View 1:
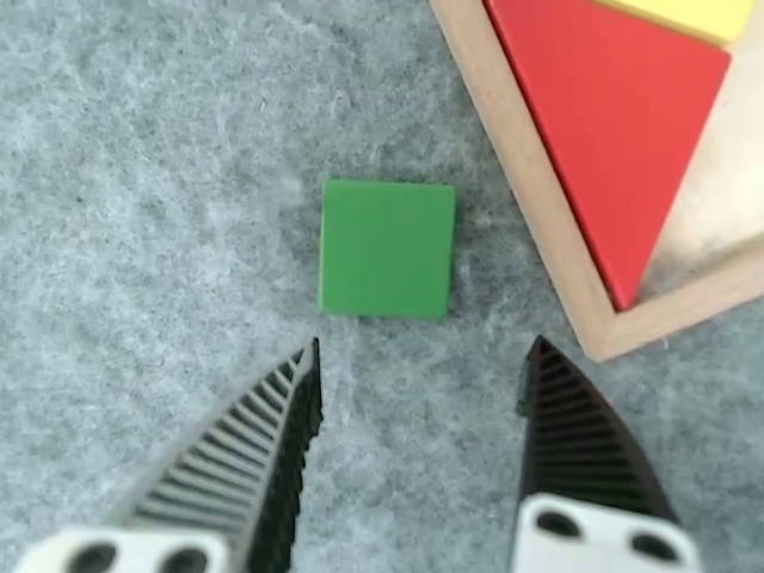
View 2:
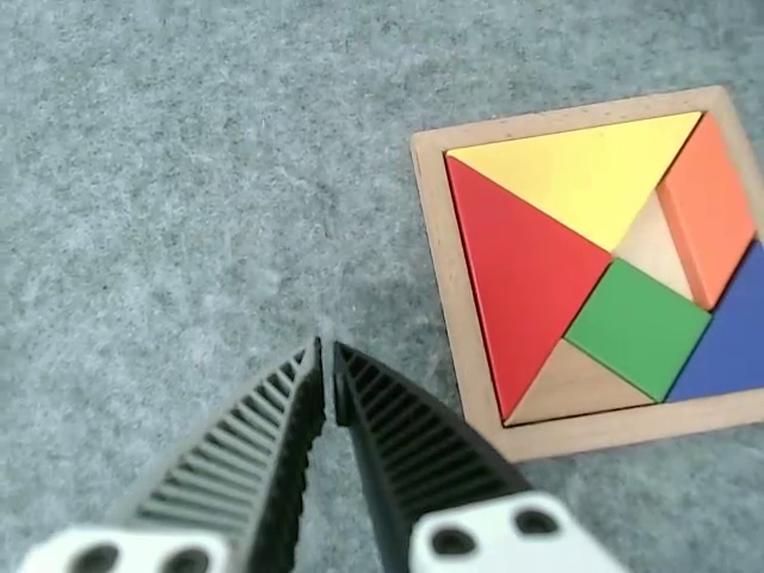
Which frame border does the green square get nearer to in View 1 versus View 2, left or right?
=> left
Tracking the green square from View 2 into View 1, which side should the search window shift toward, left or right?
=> left
